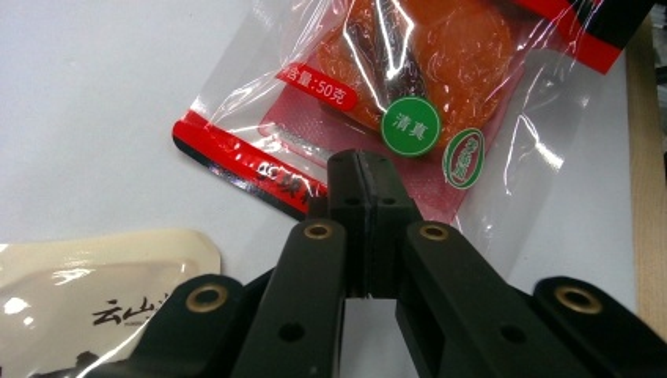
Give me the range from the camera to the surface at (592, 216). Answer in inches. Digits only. 4.8
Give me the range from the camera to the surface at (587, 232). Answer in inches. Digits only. 4.7
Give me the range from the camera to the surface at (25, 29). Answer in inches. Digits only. 5.2
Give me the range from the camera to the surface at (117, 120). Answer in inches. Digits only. 4.6
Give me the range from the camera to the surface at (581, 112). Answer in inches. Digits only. 5.6
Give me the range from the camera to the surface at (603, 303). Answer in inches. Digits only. 2.0
